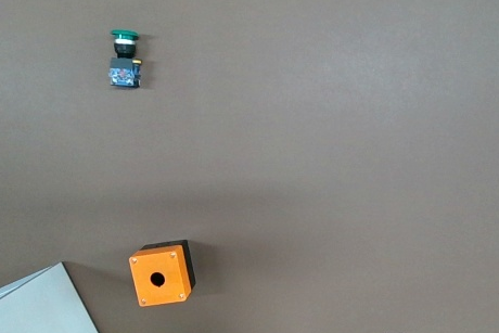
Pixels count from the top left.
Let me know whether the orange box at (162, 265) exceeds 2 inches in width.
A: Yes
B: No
A
